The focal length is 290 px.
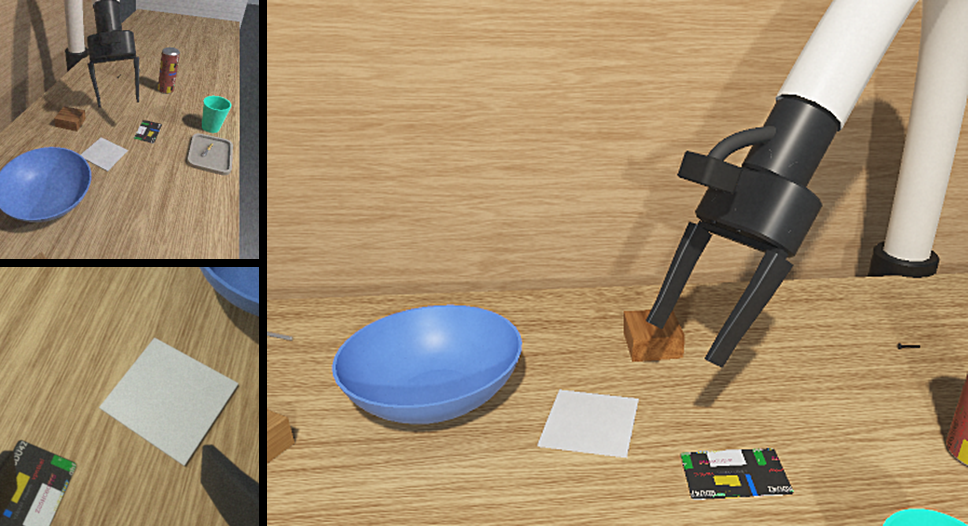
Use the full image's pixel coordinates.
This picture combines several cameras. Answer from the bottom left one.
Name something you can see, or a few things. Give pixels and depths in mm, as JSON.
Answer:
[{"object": "card", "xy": [28, 508], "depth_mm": 213}, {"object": "tile", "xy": [168, 399], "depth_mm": 238}]

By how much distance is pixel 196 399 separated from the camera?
237 mm

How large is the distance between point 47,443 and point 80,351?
0.088m

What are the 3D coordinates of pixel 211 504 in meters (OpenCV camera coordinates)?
(0.057, 0.076, 0.208)

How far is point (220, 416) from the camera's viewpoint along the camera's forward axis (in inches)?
9.17

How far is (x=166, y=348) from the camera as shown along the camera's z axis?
0.257 meters

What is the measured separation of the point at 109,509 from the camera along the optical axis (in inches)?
8.29

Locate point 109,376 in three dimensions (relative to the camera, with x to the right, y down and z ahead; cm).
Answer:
(-1.7, -1.7, 25.3)

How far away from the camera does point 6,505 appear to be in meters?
0.116

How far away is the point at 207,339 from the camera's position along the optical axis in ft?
0.857

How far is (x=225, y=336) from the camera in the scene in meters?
0.261

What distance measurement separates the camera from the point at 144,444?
0.228 metres
